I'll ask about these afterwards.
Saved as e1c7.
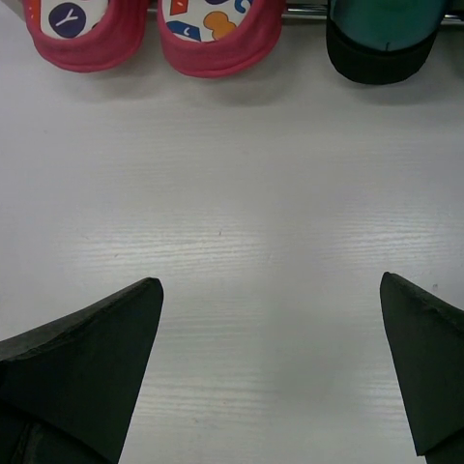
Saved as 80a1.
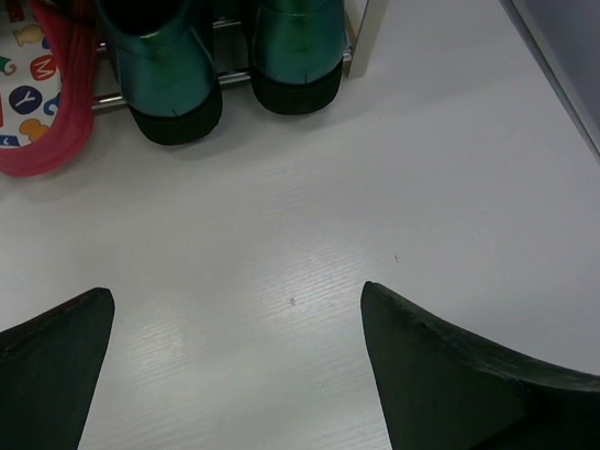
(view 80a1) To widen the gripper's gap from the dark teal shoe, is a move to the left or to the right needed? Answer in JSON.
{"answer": "right"}
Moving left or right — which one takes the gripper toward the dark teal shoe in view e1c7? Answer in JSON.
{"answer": "right"}
